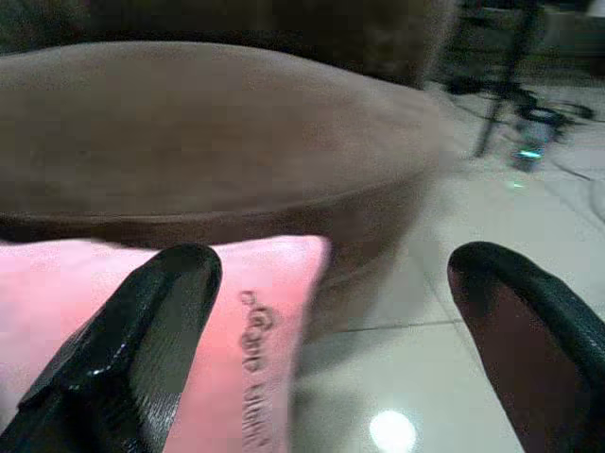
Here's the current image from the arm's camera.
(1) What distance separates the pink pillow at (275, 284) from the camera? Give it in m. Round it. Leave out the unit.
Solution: 0.31
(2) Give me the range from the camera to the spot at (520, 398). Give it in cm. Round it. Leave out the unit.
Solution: 8
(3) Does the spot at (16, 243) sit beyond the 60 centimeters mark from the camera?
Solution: No
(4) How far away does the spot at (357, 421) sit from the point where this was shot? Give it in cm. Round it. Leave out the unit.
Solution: 57
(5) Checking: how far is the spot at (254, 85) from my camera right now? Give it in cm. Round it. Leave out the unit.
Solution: 43
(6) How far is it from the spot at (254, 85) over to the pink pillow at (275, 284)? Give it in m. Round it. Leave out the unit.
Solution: 0.24
